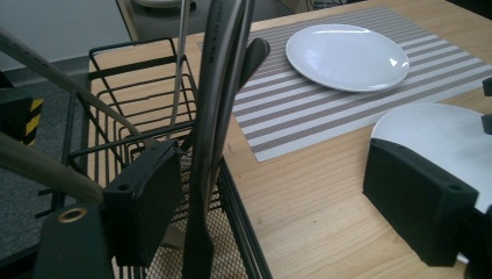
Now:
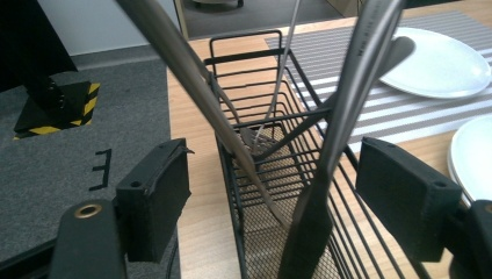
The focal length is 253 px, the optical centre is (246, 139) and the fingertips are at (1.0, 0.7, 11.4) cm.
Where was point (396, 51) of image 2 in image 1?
[254, 54]
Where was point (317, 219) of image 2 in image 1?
[199, 244]
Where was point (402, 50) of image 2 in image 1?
[258, 52]
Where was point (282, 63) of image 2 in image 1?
[177, 71]
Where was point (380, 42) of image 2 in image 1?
[233, 46]
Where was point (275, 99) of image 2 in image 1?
[175, 111]
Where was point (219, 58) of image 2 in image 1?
[109, 70]
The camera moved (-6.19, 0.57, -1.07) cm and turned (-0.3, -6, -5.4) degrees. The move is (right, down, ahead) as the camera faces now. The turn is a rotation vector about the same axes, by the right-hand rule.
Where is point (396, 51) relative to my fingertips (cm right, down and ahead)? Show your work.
Match in image 1: (254, 54)
Lens distortion: small
Without the rotation = (254, 54) rotated by (0.3, 6, 5.4) degrees = (289, 54)
Parallax in x = 289 - 396 = -107 px
Pixels from centre = 289 - 246 = 43 px
Depth = (focal length * move right - pixels from centre * move ahead) / parallax = (253 * (-6.19) - 43 * (-1.07)) / (-107) = (-1566.07 - (-46.01)) / (-107) = -1520.06 / (-107) = 14.2 cm
Right of the camera = (x - centre x) * depth / focal length = (396 - 246) * 14.2 / 253 = 8.4 cm
Down from the camera = (y - centre y) * depth / focal length = (51 - 139) * 14.2 / 253 = -4.9 cm
Offset = (right, down, depth) - fingertips = (8.4, -4.9, 14.2) - (1.0, 0.7, 11.4) = (7.4, -5.6, 2.8) cm
Between the fingers? no
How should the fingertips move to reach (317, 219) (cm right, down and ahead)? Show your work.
Match in image 1: (199, 244)
Lens distortion: small
Without the rotation = (199, 244) rotated by (0.3, 6, 5.4) degrees = (217, 237)
Parallax in x = 217 - 317 = -100 px
Pixels from centre = 217 - 246 = -29 px
Depth = (focal length * move right - pixels from centre * move ahead) / parallax = (253 * (-6.19) - (-29) * (-1.07)) / (-100) = (-1566.07 - 31.03) / (-100) = -1597.1 / (-100) = 16.0 cm
Right of the camera = (x - centre x) * depth / focal length = (317 - 246) * 16.0 / 253 = 4.5 cm
Down from the camera = (y - centre y) * depth / focal length = (219 - 139) * 16.0 / 253 = 5.1 cm
Offset = (right, down, depth) - fingertips = (4.5, 5.1, 16.0) - (1.0, 0.7, 11.4) = (3.5, 4.4, 4.6) cm
Between the fingers? no
